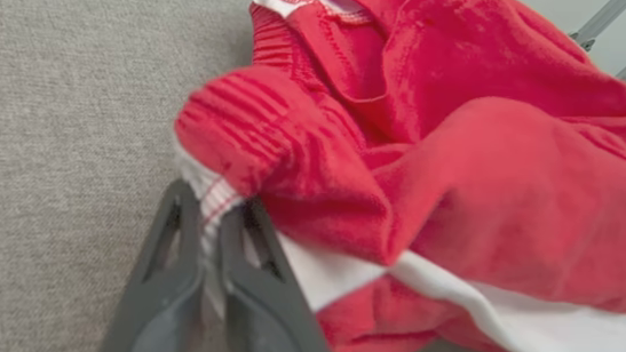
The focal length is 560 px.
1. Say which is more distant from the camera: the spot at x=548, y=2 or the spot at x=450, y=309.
The spot at x=548, y=2.
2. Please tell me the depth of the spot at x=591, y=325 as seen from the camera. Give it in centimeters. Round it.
20 centimeters.
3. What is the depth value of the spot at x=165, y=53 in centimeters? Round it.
21 centimeters.
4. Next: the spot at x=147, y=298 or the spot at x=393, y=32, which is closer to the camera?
The spot at x=147, y=298.
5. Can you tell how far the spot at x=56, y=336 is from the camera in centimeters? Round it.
13 centimeters.
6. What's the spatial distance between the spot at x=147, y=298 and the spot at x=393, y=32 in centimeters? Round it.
17 centimeters.
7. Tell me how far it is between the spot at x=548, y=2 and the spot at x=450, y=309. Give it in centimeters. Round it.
114 centimeters.
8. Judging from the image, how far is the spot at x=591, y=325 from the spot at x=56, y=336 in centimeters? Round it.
17 centimeters.
